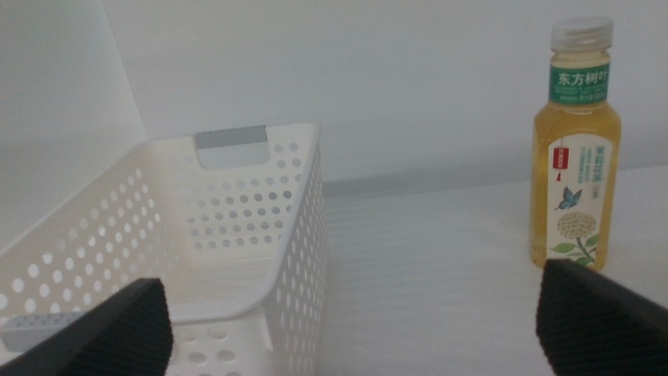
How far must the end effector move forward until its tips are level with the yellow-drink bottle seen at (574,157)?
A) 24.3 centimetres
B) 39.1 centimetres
A
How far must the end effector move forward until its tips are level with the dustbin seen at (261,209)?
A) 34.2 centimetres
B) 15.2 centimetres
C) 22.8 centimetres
A
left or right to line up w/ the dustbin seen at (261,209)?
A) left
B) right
A
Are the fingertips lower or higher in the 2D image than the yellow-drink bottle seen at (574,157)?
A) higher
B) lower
B
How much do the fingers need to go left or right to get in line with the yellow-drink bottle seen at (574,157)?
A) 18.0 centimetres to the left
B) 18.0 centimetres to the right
B
